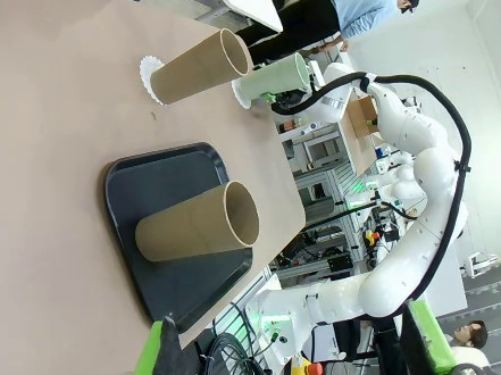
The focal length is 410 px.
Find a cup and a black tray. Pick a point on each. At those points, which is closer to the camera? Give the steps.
Cup: at (213, 222), depth ≈ 48.9 cm
Black tray: at (180, 289), depth ≈ 61.4 cm
Comparison: 48.9 < 61.4
Closer to the camera: cup
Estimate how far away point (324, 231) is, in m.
2.97
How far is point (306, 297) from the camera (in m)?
1.07
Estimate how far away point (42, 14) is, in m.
0.48
